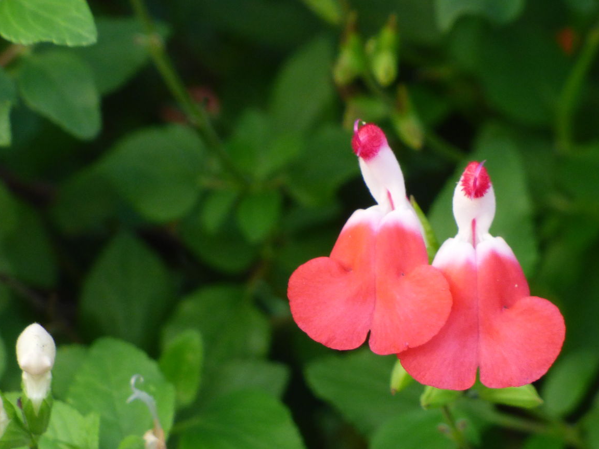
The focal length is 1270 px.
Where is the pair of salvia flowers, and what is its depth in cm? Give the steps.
Location: (422, 293)
Edges: (343, 231), (550, 364)
Span in pixels = sqrt((550 - 343)^2 + (364 - 231)^2) = 246 px
Actual span ≈ 2.7 cm
Distance from the camera = focal length * actual span / span in pixels = 1270 * 2.7 / 246 = 13.9 cm
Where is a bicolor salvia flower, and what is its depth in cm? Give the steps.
Location: (374, 268)
Edges: (372, 349), (382, 131)
Span in pixels = sqrt((382 - 372)^2 + (349 - 131)^2) = 218 px
Actual span ≈ 2.4 cm
Distance from the camera = focal length * actual span / span in pixels = 1270 * 2.4 / 218 = 14.0 cm
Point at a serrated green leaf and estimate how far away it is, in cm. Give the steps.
Location: (244, 436)
Edges: (181, 435), (300, 438)
Span in pixels = sqrt((300 - 181)^2 + (438 - 435)^2) = 119 px
Actual span ≈ 1.6 cm
Distance from the camera = focal length * actual span / span in pixels = 1270 * 1.6 / 119 = 17.1 cm
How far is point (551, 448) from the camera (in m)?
0.179
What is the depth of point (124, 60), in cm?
19.8
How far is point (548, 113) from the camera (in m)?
0.221
